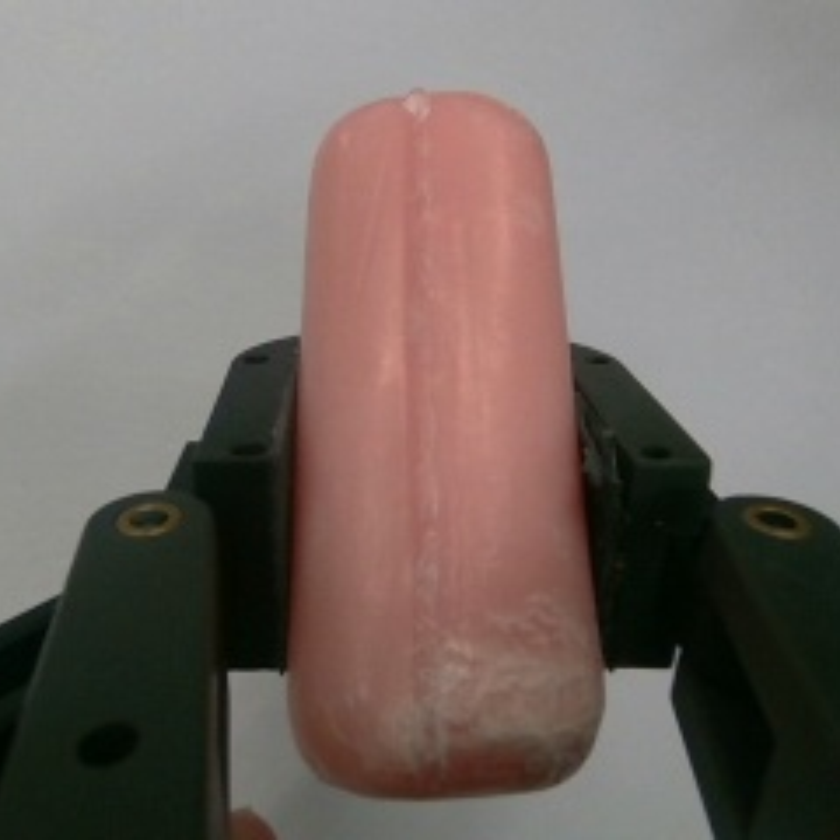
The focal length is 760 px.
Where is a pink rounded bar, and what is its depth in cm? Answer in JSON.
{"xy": [446, 656], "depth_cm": 7.4}
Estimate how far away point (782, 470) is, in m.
0.196
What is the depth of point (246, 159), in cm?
21.5
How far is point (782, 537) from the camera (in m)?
0.073
